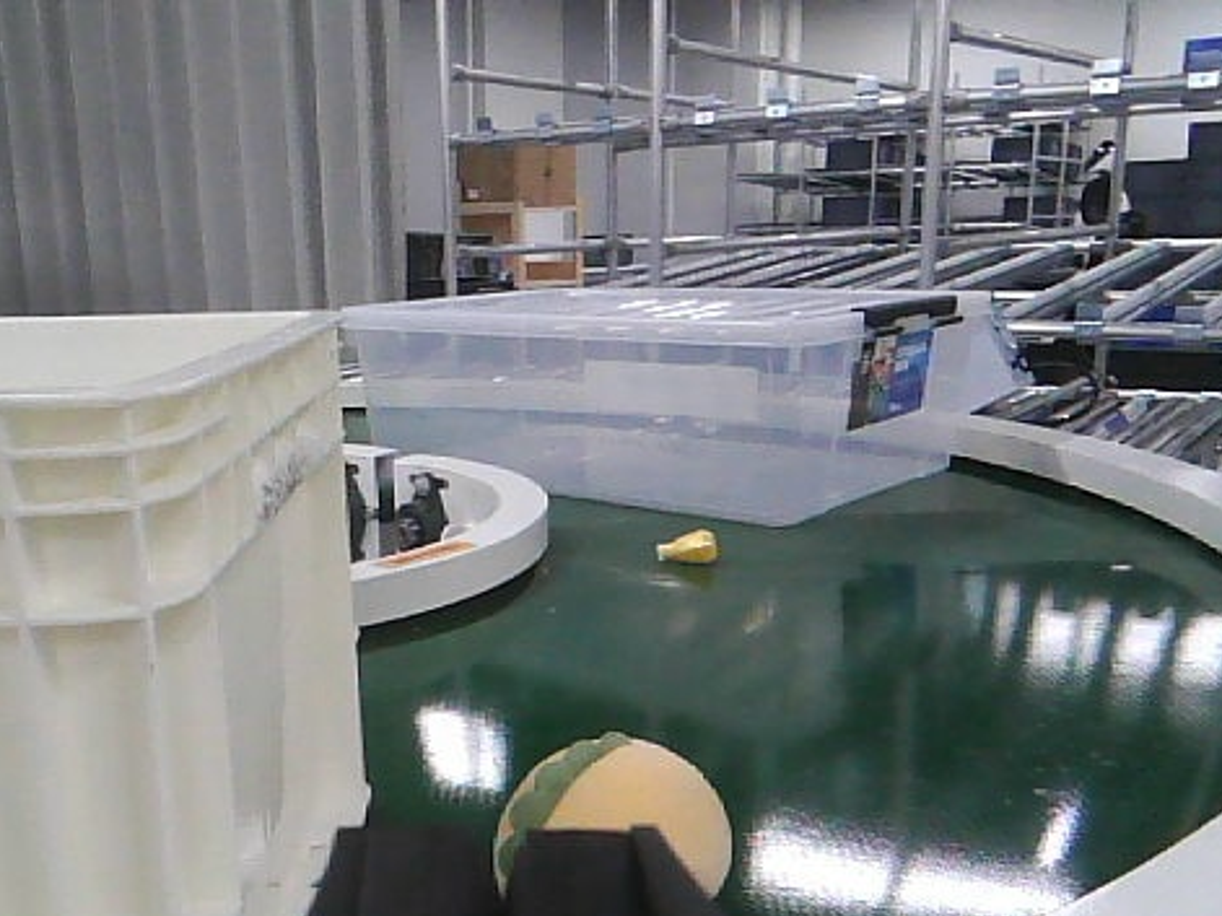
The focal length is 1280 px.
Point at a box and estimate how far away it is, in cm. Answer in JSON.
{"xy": [719, 403], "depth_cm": 112.7}
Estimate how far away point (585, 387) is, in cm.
123.0
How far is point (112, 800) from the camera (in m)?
0.324
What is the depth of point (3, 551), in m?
0.300
